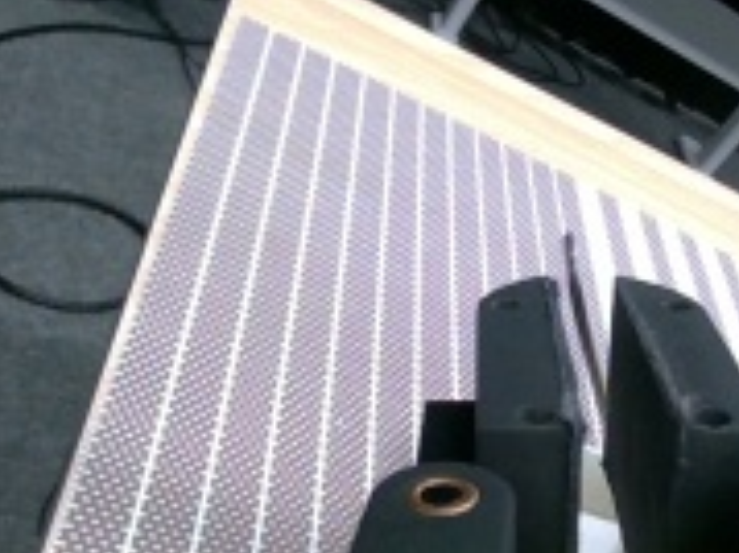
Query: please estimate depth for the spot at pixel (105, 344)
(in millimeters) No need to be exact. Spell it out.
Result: one thousand sixty-nine millimetres
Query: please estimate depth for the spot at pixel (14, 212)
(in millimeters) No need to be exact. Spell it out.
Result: one thousand one hundred forty-nine millimetres
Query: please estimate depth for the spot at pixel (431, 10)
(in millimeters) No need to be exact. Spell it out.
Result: two thousand one hundred twenty-five millimetres
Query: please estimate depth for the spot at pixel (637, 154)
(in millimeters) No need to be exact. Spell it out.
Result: four hundred forty millimetres
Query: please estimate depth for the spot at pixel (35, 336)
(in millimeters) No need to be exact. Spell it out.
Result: one thousand thirty-nine millimetres
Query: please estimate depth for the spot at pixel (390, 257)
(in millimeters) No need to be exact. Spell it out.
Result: two hundred eighty-seven millimetres
